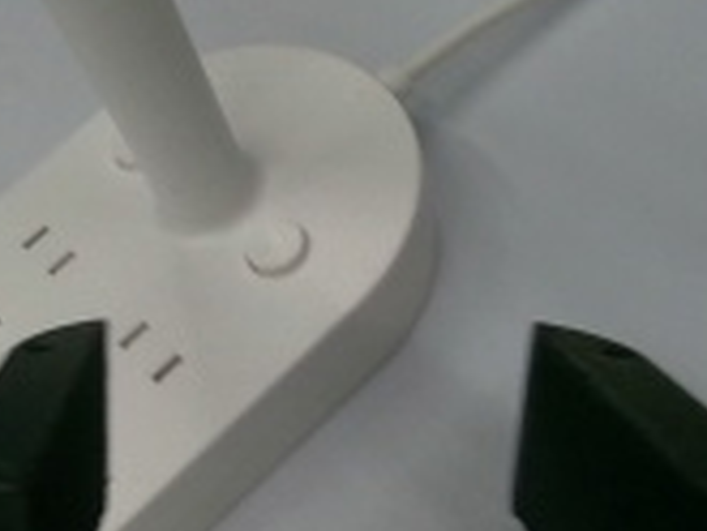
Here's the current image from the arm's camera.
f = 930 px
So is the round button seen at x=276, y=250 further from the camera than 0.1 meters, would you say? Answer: yes
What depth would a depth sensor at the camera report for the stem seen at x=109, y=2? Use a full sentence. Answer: The depth of the stem seen at x=109, y=2 is 0.164 meters.
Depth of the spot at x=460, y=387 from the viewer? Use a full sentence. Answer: The distance from the camera to the spot at x=460, y=387 comes out to 0.220 meters.
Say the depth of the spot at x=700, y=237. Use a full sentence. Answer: In this image, the depth of the spot at x=700, y=237 is roughly 0.230 meters.
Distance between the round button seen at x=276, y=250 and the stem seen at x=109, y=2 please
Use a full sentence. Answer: The vector from the round button seen at x=276, y=250 to the stem seen at x=109, y=2 has a length of 0.069 meters.
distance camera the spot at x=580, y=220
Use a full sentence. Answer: From the viewpoint of this photo, the spot at x=580, y=220 is 0.239 meters away.
